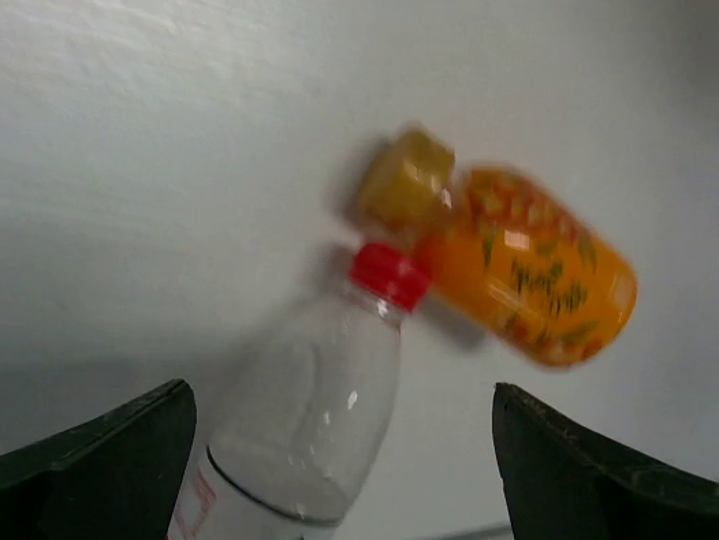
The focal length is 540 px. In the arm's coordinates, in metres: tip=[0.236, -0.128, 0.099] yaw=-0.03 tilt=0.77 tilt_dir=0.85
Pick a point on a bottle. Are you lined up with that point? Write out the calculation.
Bottle: pixel (502, 249)
Where the gripper would land if lowered straight down: (236, 316)
Gap right in the picture ~ 0.084 m
Gap up in the picture ~ 0.030 m
Picture right, in the arm's axes = (cos(yaw), sin(yaw)) = (cos(-0.03), sin(-0.03)) = (1.000, -0.030)
Picture up, in the arm's axes = (-sin(yaw), cos(yaw)) = (0.030, 1.000)
Move = gap right * picture right + gap up * picture up = 0.084 * (1.000, -0.030) + 0.030 * (0.030, 1.000) = (0.085, 0.027) m
Goal = tip + move = (0.236, -0.128) + (0.085, 0.027) = (0.321, -0.101) m
Distance to move = sqrt(0.085**2 + 0.027**2) = 0.089 m
Lined up (within 0.02 m)? 0.089 >= 0.02, so no
